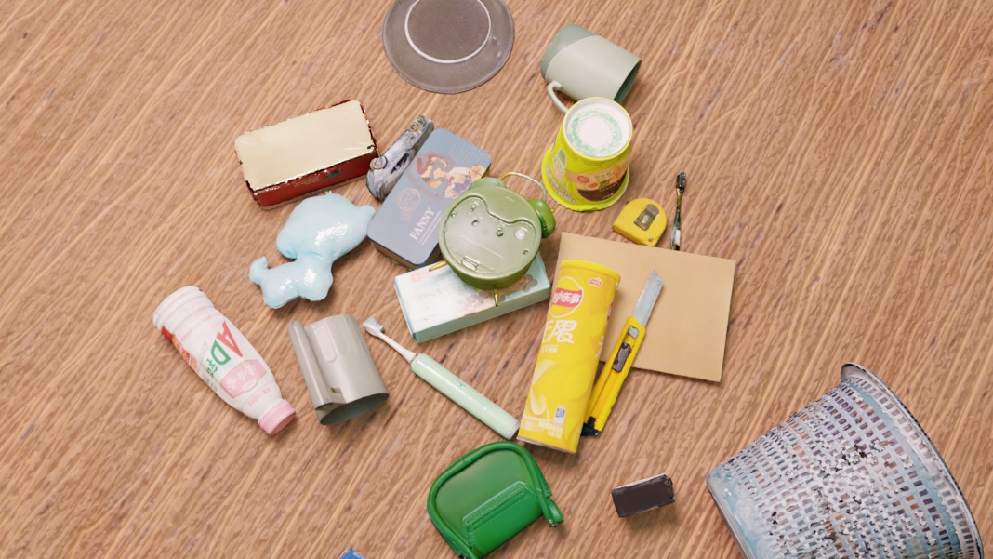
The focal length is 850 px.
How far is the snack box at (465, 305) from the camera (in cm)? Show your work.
Opposite edges: (401, 311), (544, 264)
Physical span ≈ 17.9 cm
Span in pixels = √((544 − 401)² + (311 − 264)²) = 151 px
Depth = focal length × physical span / span in pixels = 850 × 17.9 / 151 = 100.8 cm
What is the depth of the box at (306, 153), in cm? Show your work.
Opposite edges: (242, 175), (373, 133)
Physical span ≈ 17.1 cm
Span in pixels = √((373 − 242)² + (175 − 133)²) = 138 px
Depth = focal length × physical span / span in pixels = 850 × 17.1 / 138 = 105.3 cm
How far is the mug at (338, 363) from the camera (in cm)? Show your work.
Opposite edges: (322, 318), (357, 417)
Physical span ≈ 11.7 cm
Span in pixels = √((357 − 322)² + (417 − 318)²) = 105 px
Depth = focal length × physical span / span in pixels = 850 × 11.7 / 105 = 94.7 cm
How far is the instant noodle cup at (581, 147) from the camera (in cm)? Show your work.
Opposite edges: (587, 98), (587, 210)
Physical span ≈ 13.6 cm
Span in pixels = 210 − 98 = 112 px
Depth = focal length × physical span / span in pixels = 850 × 13.6 / 112 = 103.2 cm
